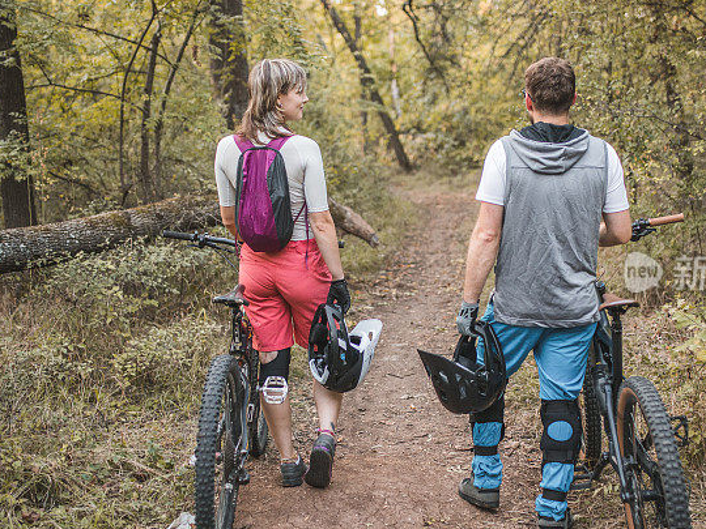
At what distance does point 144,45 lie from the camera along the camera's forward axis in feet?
24.9

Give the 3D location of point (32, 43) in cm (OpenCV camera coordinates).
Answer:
(-325, -224, 660)

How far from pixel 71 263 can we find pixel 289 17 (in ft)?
12.8

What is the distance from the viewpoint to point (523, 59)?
9.53 m

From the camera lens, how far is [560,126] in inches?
110

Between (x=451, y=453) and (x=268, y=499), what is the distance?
51.6 inches

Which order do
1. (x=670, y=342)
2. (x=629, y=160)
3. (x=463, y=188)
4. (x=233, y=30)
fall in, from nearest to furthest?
(x=670, y=342)
(x=629, y=160)
(x=233, y=30)
(x=463, y=188)

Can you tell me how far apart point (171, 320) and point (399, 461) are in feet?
8.77

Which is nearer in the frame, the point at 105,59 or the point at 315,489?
the point at 315,489

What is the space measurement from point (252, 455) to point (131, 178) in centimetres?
522

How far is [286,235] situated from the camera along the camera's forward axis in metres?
3.18

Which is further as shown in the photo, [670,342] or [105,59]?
[105,59]

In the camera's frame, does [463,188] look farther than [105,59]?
Yes

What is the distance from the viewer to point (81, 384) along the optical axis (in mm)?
4537

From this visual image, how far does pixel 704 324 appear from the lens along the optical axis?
3.34 m

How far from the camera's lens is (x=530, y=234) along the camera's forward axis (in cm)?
282

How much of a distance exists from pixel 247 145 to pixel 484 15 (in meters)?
8.23

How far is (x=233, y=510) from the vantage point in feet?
9.99

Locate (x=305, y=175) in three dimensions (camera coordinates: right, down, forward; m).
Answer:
(-0.24, -0.45, 3.18)

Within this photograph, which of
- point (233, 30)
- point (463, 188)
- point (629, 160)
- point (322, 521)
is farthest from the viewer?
point (463, 188)

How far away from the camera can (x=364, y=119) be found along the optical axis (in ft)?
73.2

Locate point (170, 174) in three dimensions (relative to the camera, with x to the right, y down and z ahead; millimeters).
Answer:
(-2361, -1172, 8325)

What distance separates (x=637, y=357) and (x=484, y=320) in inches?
89.3
